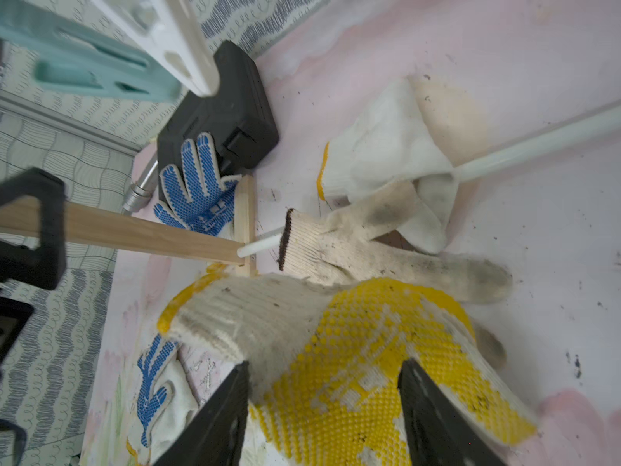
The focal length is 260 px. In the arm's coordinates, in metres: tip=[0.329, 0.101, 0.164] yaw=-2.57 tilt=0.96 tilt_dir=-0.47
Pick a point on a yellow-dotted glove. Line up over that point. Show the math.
Yellow-dotted glove: pixel (316, 411)
Spot straight below the gripper: (333, 374)
Gap right in the picture ≈ -0.007 m
Gap up in the picture ≈ -0.013 m
Picture right, in the arm's axes = (cos(yaw), sin(yaw)) = (cos(-2.57), sin(-2.57)) = (-0.841, -0.541)
Picture up, in the arm's axes = (-sin(yaw), cos(yaw)) = (0.541, -0.841)
Move = gap right * picture right + gap up * picture up = -0.007 * (-0.841, -0.541) + (-0.013) * (0.541, -0.841) = (-0.001, 0.015) m
New position = tip + move = (0.329, 0.101) + (-0.001, 0.015) = (0.328, 0.116) m
Distance to move = sqrt((-0.001)^2 + 0.015^2) = 0.015 m
Lined up before the move (within 0.02 m)? 0.015 < 0.02, so yes
